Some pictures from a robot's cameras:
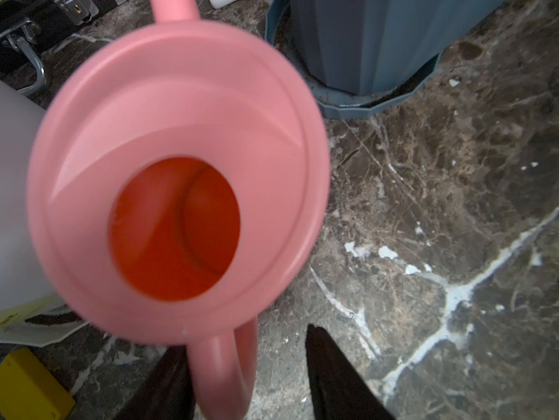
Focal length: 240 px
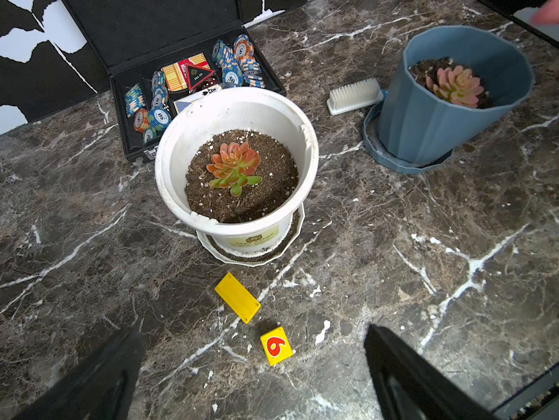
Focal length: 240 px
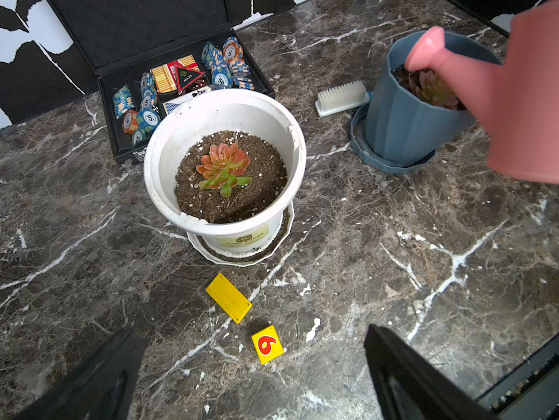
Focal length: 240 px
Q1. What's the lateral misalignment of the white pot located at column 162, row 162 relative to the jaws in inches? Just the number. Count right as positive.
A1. -3.8

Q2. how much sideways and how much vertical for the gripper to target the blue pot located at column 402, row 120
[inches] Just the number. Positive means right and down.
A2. [7.5, -1.7]

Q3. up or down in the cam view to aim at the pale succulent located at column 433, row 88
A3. up

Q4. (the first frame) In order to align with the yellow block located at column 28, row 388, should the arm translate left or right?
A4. left

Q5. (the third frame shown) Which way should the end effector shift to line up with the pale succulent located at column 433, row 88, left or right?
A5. right

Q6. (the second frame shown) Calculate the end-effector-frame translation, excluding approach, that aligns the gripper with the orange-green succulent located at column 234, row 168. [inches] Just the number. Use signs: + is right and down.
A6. [-0.8, -0.1]

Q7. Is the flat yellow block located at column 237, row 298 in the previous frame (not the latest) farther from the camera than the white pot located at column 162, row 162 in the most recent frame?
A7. yes

